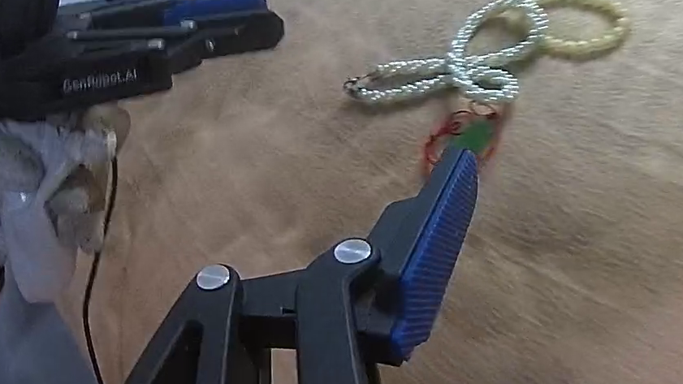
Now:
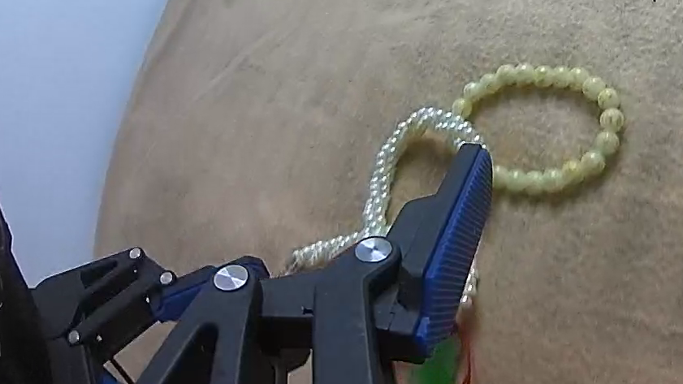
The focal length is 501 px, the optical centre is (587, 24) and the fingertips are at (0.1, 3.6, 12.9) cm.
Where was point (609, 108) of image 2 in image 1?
[623, 18]
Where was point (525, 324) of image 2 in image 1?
[541, 119]
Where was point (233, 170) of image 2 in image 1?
[325, 16]
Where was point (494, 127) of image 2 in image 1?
[552, 18]
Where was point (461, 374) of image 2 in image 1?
[490, 144]
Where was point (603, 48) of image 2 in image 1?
out of view
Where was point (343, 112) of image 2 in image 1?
out of view
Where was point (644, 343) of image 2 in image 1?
[611, 138]
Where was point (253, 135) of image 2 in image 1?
out of view
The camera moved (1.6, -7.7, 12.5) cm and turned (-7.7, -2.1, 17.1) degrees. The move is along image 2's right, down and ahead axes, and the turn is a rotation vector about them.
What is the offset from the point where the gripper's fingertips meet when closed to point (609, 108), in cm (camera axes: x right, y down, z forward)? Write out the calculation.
Same point in image 1: (623, 18)
Lens distortion: small
Corrected for the turn = (623, 18) rotated by (7.7, 2.1, -17.1) degrees = (628, -62)
Parallax in y = -62 - 108 = -170 px
Pixels from centre = -62 - 24 = -86 px
Depth = (focal length · move down - pixels from centre · move ahead) / parallax = (501 · (-7.7) - (-86) · 12.5) / (-170) = (-3857.7 - (-1075)) / (-170) = -2782.7 / (-170) = 16.4 cm
Right of the camera = (x - centre x) · depth / focal length = (609 - 587) · 16.4 / 501 = 0.7 cm
Down from the camera = (y - centre y) · depth / focal length = (108 - 24) · 16.4 / 501 = 2.7 cm
Offset = (right, down, depth) - fingertips = (0.7, 2.7, 16.4) - (0.1, 3.6, 12.9) = (0.6, -0.9, 3.5) cm
Between the fingers? no
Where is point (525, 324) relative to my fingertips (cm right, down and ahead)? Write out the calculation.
Same point in image 1: (541, 119)
Lens distortion: too large to triangulate
Depth by eye ≈ 14.0 cm
Right of the camera ≈ -2.0 cm
Down from the camera ≈ 9.7 cm
Offset = (right, down, depth) - fingertips = (-2.0, 9.7, 14.0) - (0.1, 3.6, 12.9) = (-2.1, 6.1, 1.1) cm
Between the fingers? no
